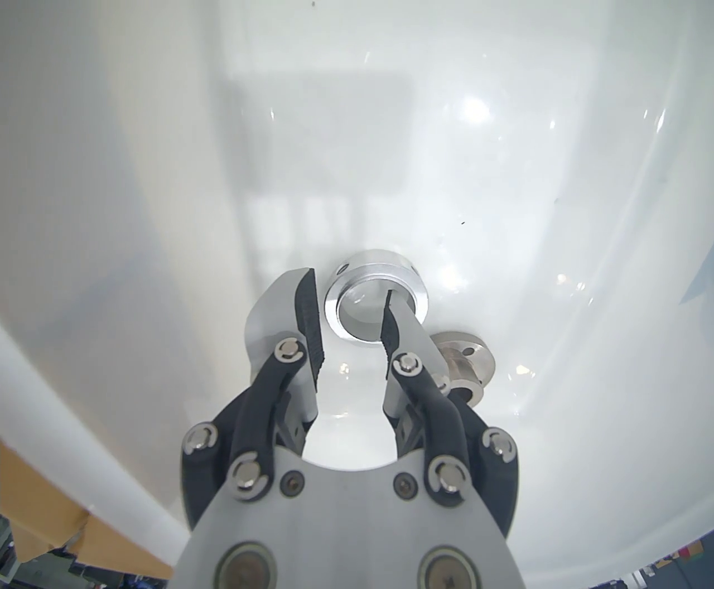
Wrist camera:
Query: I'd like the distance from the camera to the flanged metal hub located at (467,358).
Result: approx. 14.8 cm
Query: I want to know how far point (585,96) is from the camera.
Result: approx. 9.3 cm
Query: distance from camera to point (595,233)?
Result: approx. 12.2 cm
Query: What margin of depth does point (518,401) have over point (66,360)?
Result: approx. 10.5 cm
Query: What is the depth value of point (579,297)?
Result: approx. 14.1 cm
